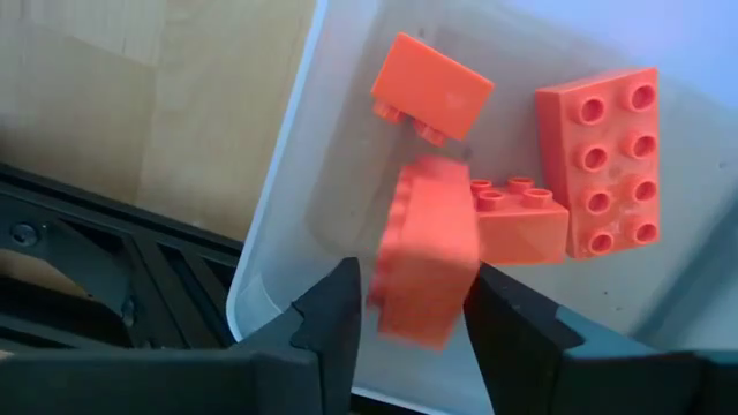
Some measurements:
Prompt: Vertical offset of the red brick near (426,265) w.r.t. gripper axis, gripper frame.
Response: Up 1.4 cm.

